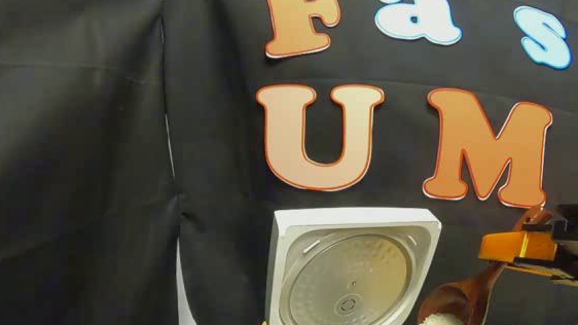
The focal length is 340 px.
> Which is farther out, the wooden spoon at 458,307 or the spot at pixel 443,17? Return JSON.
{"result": "spot at pixel 443,17"}
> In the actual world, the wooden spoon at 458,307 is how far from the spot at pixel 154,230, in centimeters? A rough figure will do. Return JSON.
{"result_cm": 78}
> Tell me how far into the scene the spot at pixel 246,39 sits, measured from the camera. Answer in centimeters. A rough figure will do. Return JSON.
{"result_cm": 91}
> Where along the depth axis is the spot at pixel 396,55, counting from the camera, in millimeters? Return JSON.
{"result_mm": 803}
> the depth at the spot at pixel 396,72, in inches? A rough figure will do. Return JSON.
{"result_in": 32}
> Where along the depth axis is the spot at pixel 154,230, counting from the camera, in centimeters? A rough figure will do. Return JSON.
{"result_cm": 83}
